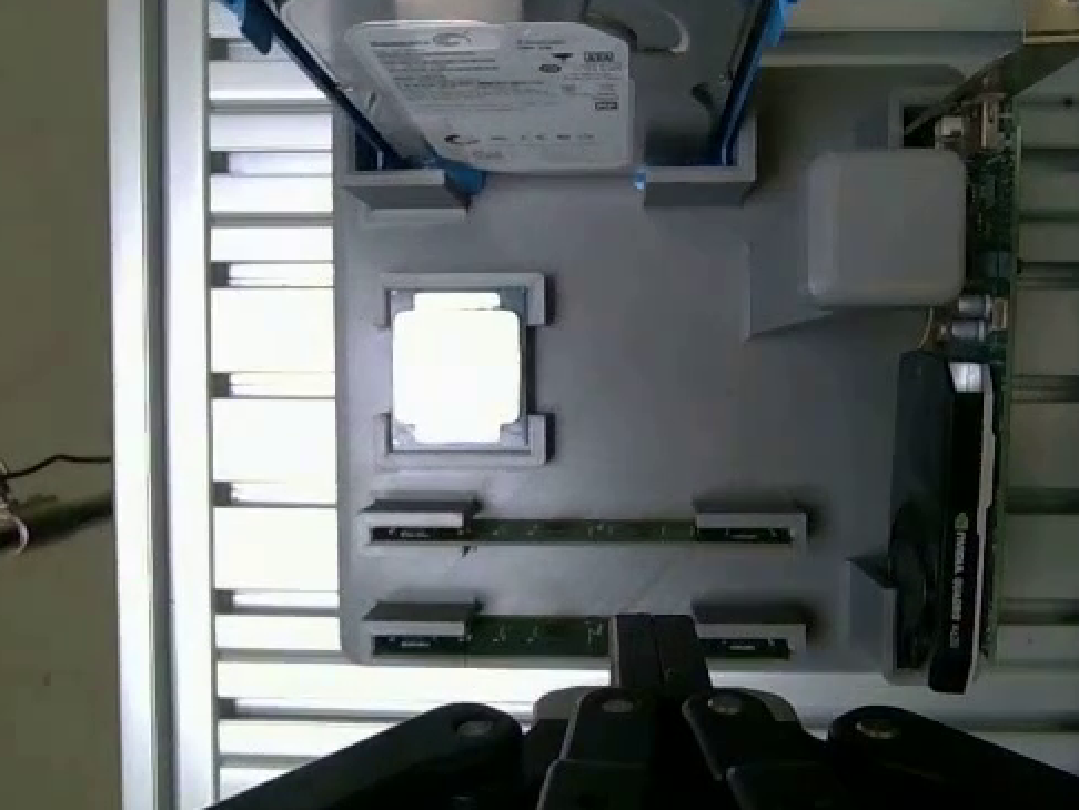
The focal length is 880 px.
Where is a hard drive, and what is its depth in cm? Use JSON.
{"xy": [507, 69], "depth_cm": 20.4}
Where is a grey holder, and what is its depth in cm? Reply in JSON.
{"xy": [629, 336], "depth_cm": 30.1}
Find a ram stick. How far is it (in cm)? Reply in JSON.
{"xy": [520, 638], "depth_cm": 29.3}
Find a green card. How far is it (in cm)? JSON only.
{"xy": [962, 513], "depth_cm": 22.7}
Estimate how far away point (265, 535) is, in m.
0.32
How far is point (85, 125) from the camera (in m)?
1.10
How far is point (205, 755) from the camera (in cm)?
32.0
